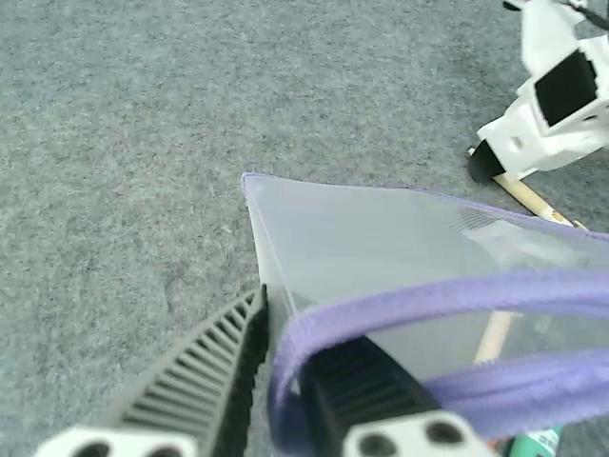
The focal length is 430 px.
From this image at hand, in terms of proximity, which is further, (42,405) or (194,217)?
(194,217)

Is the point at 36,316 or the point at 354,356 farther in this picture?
the point at 36,316

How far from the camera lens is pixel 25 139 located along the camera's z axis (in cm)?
31.0

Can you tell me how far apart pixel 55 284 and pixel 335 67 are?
0.883 ft

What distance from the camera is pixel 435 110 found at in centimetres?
35.3

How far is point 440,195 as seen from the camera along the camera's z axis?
1.019ft

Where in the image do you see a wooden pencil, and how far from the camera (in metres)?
(528, 199), 0.310 metres

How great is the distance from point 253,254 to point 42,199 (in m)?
0.146

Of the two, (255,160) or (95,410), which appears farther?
(255,160)

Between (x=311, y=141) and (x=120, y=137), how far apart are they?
5.56 inches

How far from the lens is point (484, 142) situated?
303mm

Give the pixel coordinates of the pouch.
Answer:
[381,239]

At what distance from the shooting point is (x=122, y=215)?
0.940 ft

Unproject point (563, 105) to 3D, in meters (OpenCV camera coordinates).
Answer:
(0.146, -0.069, 0.240)

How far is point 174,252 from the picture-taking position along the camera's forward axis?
27.6 centimetres

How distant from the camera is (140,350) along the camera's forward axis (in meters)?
0.246

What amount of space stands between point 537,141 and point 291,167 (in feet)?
0.524

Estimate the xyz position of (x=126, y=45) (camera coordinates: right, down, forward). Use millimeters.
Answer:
(-148, -154, 362)

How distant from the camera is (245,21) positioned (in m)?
0.388
